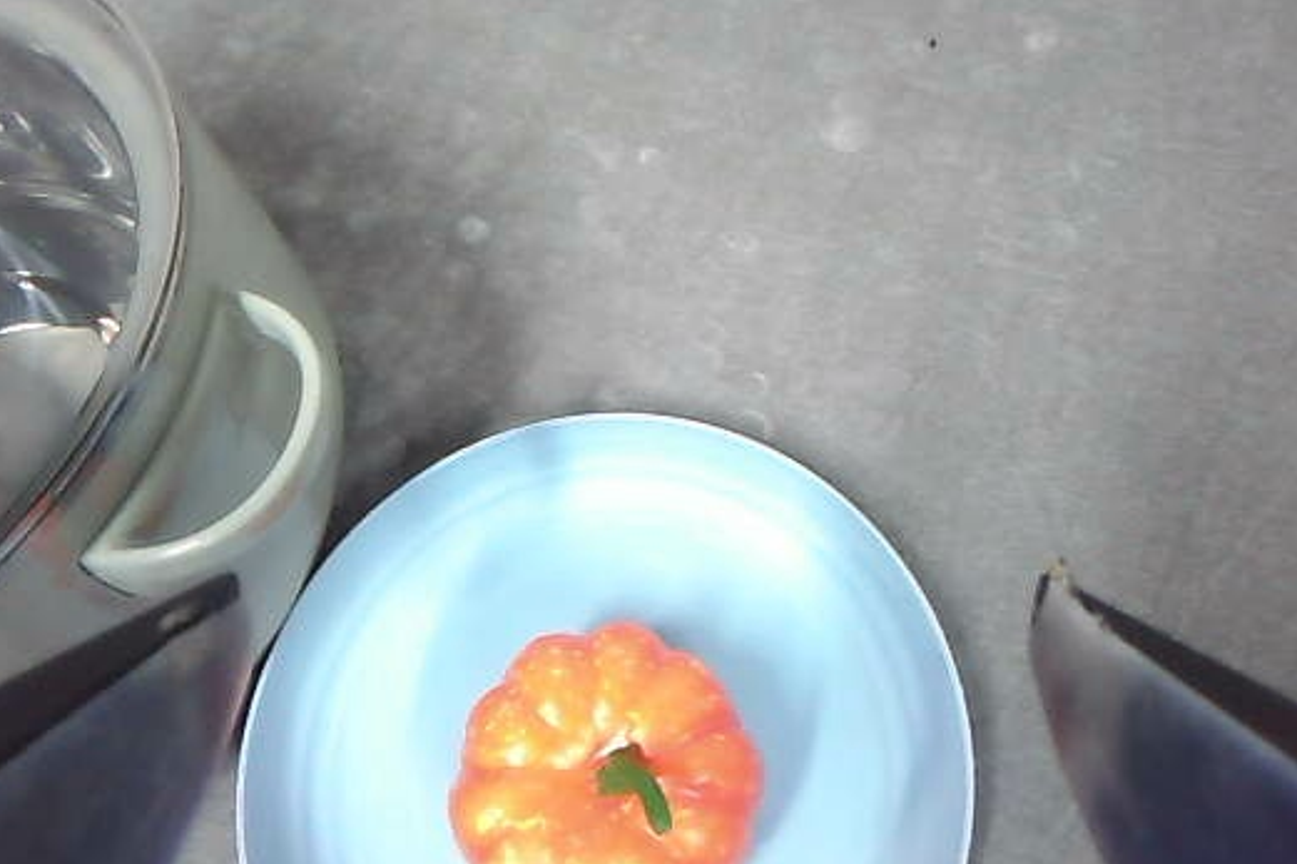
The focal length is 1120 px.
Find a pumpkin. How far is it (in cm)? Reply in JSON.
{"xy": [603, 768], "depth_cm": 27.3}
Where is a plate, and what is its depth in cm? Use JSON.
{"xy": [825, 591], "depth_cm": 34.2}
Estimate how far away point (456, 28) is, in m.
0.468
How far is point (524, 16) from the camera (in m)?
0.469
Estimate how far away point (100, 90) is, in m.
0.294
